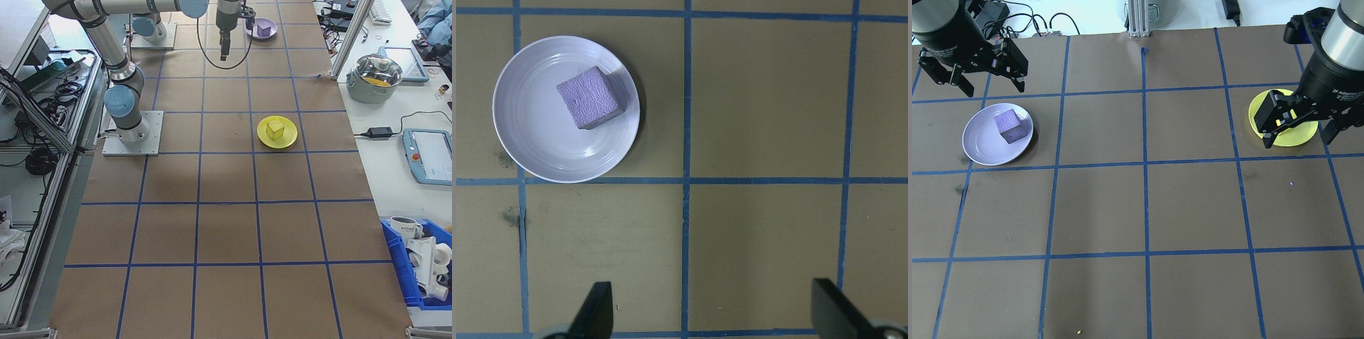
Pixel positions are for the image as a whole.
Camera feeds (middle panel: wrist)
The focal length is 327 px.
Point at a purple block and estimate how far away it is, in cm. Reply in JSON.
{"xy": [591, 96], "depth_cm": 40.6}
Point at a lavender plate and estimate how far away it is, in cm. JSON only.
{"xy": [548, 148], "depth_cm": 46.7}
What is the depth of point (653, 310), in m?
0.497
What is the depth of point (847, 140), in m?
0.486
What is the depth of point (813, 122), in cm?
48.2
